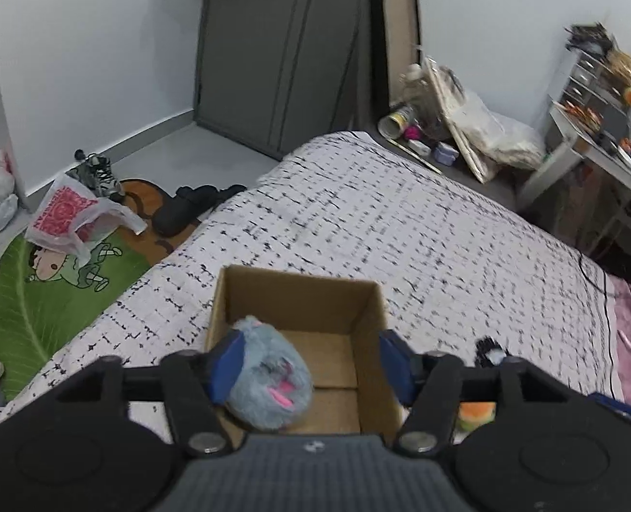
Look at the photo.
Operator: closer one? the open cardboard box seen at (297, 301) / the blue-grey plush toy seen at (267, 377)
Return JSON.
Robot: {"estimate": "blue-grey plush toy"}
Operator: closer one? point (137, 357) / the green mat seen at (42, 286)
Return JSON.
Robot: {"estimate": "point (137, 357)"}
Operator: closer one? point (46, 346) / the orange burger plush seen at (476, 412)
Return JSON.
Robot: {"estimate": "orange burger plush seen at (476, 412)"}
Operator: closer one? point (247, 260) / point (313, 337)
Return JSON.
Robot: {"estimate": "point (313, 337)"}
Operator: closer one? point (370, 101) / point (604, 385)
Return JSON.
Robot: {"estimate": "point (604, 385)"}
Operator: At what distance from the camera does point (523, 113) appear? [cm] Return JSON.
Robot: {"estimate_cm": 95.6}
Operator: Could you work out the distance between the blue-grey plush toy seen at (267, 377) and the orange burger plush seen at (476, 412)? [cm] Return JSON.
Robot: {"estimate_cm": 22.4}
